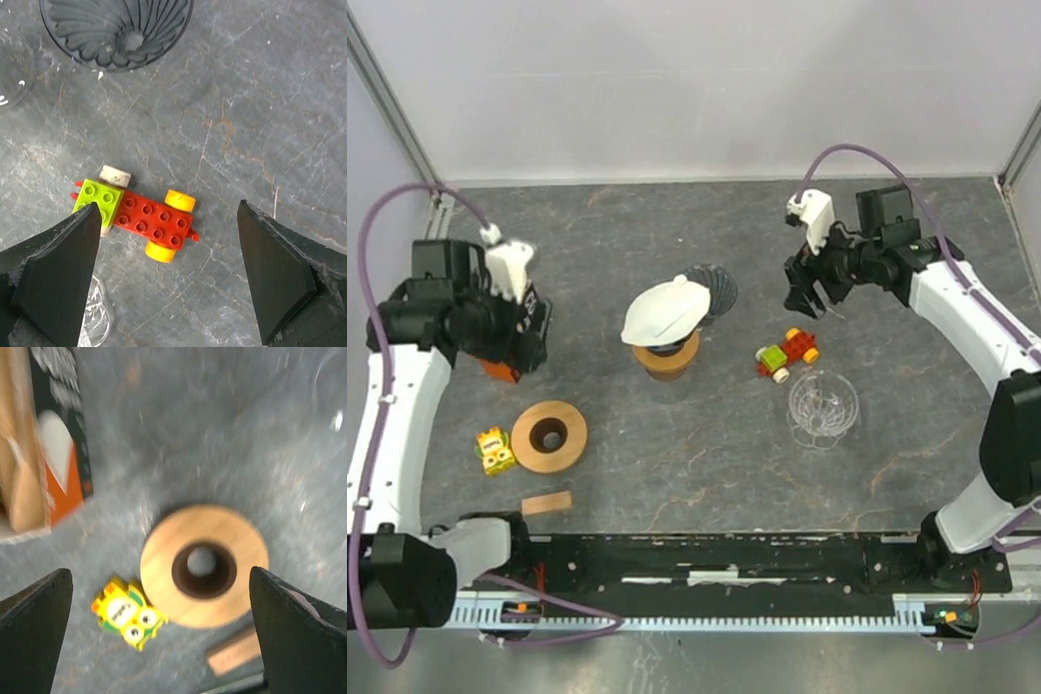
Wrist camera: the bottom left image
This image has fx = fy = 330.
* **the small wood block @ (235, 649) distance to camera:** 0.346 m
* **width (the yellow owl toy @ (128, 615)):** 0.073 m
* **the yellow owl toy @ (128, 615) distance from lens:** 0.331 m
